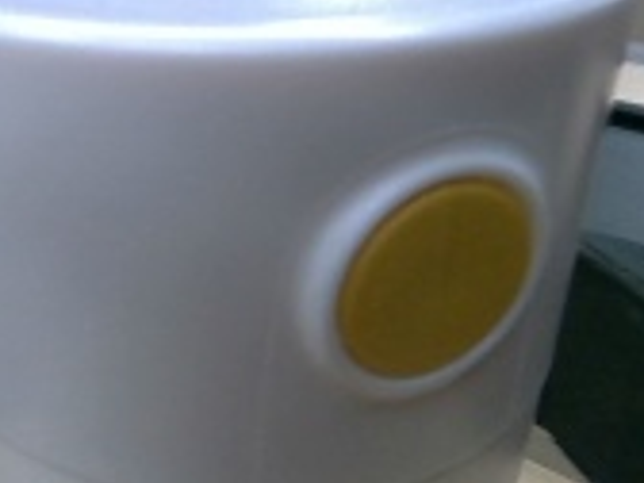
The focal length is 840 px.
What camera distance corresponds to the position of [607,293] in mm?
91

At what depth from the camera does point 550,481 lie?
207 millimetres

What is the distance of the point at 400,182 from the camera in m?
0.05

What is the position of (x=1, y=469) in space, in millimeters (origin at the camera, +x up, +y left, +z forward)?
(-17, 24, 59)

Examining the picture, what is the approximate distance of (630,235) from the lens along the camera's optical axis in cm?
30.6

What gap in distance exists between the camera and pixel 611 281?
90mm

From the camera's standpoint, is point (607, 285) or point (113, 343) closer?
point (113, 343)

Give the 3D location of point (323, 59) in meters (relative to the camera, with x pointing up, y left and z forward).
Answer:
(0.009, 0.000, 0.044)

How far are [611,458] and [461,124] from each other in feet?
0.18

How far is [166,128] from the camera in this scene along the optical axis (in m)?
0.04

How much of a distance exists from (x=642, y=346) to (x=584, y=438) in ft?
0.05

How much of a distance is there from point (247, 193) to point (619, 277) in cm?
5.5

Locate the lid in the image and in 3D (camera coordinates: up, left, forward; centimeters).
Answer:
(201, 228), at (0.1, 0.7, 4.7)

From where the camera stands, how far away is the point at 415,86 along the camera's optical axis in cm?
4.7

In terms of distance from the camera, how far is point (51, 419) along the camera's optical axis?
54 mm

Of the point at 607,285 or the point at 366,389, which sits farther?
the point at 607,285
